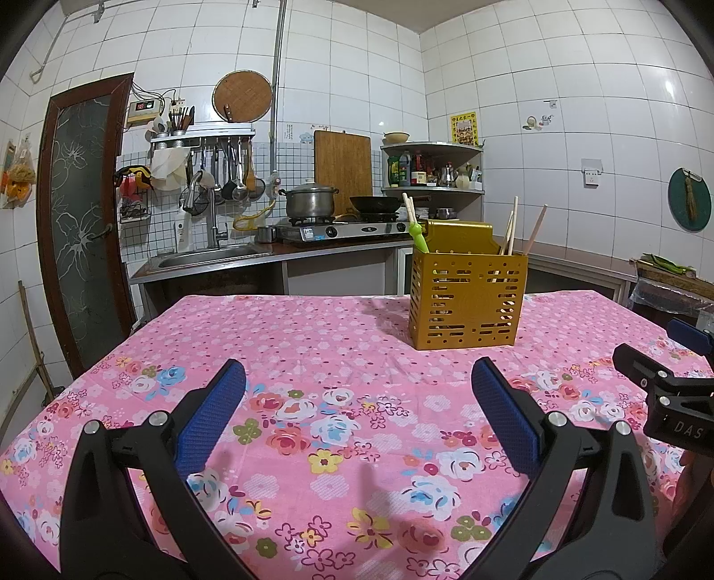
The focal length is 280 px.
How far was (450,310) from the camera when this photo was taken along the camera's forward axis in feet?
1.100

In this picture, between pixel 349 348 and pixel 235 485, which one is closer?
pixel 235 485

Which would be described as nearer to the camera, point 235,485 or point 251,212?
point 235,485

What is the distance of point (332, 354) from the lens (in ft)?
1.099

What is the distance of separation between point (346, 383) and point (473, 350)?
7.06 inches

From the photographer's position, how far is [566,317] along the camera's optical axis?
16.32 inches

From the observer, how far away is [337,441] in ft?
0.654

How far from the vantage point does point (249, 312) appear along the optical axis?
466 millimetres

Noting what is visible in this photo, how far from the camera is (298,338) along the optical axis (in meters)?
0.373

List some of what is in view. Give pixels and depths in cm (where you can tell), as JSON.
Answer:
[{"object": "dark door", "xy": [83, 223]}, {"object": "pink floral tablecloth", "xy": [313, 348], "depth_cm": 34.8}, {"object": "pot", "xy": [310, 201], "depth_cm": 124.9}, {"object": "kitchen counter", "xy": [268, 259], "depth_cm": 99.8}, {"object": "yellow slotted utensil holder", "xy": [467, 301], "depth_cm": 33.2}]

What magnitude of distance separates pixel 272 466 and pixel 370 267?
1223 millimetres

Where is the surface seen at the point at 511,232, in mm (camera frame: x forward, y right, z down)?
(358, 229, -77)

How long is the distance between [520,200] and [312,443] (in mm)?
1887

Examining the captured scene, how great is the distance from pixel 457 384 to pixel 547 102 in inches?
75.08

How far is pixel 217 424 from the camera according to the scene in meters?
0.074

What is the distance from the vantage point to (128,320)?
1172 millimetres

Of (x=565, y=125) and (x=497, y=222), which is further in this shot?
(x=497, y=222)

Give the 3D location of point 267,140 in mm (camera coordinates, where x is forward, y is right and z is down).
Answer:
(1395, -522, -843)
